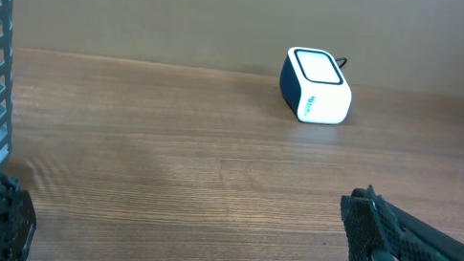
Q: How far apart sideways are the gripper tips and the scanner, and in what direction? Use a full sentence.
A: Taken left-right from the claw, the scanner is located 19.5 centimeters right.
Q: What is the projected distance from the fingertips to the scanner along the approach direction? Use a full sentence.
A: In the pointing direction, the distance still to close between the jaws and the scanner is 37.5 centimeters.
